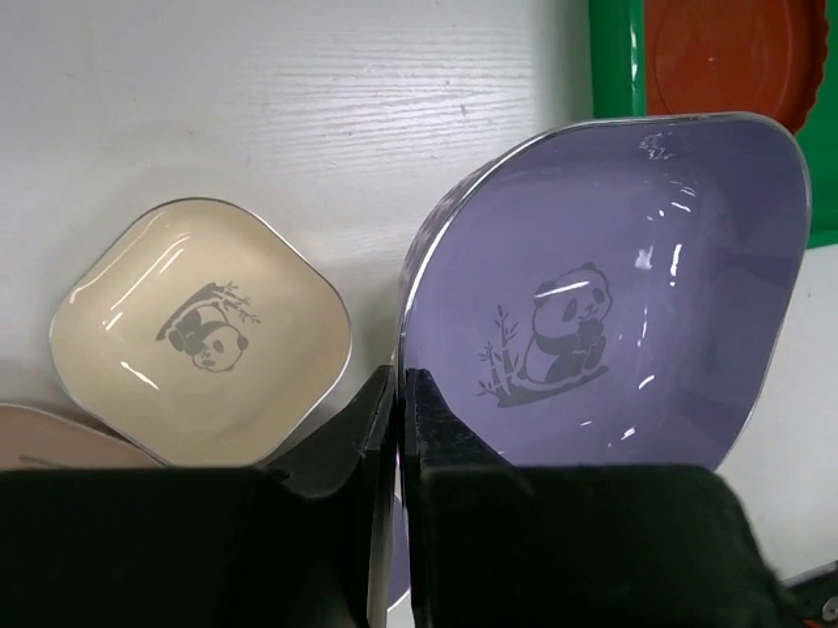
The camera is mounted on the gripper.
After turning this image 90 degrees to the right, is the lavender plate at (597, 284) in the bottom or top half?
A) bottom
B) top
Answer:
A
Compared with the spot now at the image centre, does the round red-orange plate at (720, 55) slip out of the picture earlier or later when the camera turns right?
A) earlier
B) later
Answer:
B
